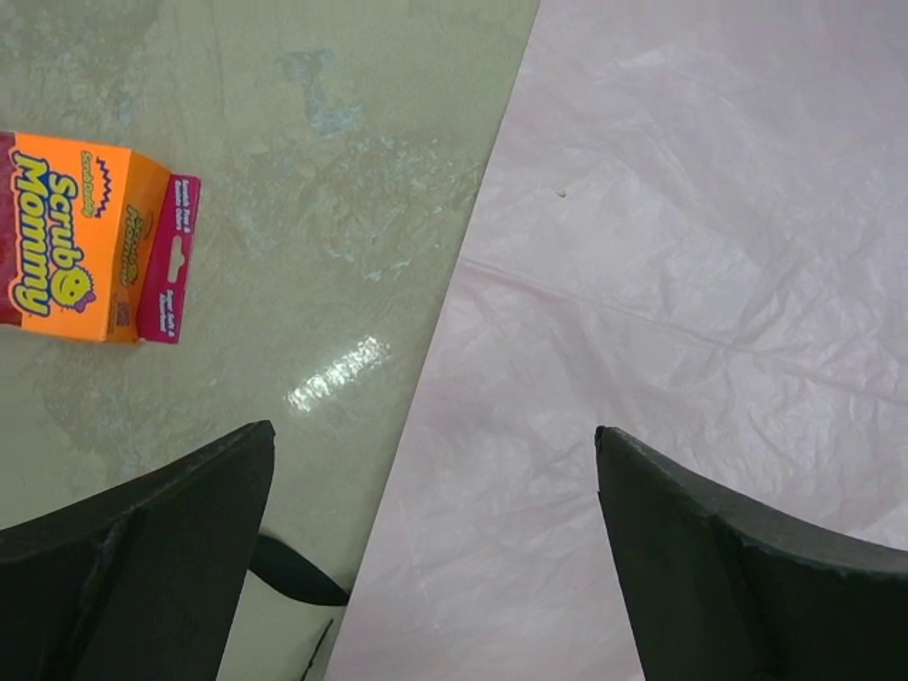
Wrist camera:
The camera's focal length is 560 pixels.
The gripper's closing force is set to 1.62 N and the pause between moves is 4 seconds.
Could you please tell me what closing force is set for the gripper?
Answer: 1.62 N
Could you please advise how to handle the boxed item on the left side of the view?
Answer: Grip the cardboard box gently by its sides so that it isn't crushed.
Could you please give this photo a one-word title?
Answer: Workspace
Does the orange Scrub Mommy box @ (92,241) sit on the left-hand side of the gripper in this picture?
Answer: yes
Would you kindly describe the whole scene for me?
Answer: Two dark gripper fingers reach in from the bottom corners over a scuffed, greenish-grey surface, with a wrinkled pale pink sheet covering the right side. An orange package with bold lettering lies at the left edge. A dark, pointed object is partly visible near the left finger.
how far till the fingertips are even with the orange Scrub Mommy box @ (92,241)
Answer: 15.1 cm
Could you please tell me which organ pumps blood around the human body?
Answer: The heart
